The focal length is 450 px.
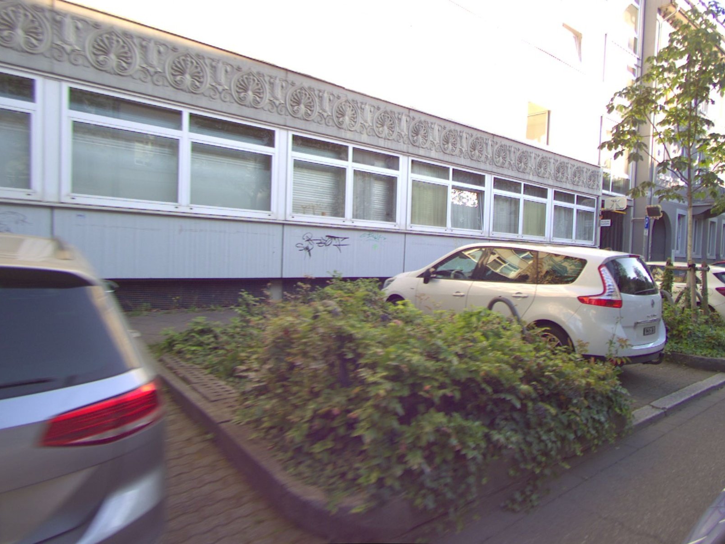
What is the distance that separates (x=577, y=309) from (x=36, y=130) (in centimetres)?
811

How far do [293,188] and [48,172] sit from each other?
13.9 feet

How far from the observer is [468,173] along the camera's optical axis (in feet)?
42.9

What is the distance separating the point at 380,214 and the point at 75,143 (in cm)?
641

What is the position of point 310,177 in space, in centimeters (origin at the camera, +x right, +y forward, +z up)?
(-116, 1009, 203)

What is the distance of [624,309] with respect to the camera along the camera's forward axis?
500cm

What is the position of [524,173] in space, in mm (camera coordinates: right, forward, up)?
(5242, 14285, 3043)

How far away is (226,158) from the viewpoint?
8977mm

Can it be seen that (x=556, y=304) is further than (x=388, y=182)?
No

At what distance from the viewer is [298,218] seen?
972 centimetres

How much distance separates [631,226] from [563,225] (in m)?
6.43

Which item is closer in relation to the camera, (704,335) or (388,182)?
(704,335)

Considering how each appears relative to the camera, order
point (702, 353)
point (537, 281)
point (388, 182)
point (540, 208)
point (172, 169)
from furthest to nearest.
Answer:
point (540, 208), point (388, 182), point (172, 169), point (702, 353), point (537, 281)

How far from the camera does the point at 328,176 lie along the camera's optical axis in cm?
1032

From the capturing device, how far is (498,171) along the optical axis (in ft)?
44.5

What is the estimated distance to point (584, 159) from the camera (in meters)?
16.4

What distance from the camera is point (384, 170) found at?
36.1 ft

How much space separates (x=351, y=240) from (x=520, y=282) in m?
5.25

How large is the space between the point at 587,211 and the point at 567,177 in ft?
7.62

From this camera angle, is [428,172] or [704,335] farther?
[428,172]

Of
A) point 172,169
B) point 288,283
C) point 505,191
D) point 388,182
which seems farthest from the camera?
point 505,191

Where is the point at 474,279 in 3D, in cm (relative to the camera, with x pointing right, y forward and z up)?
(162, 647, -10)

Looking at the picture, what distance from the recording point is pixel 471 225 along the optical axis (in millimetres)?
13265
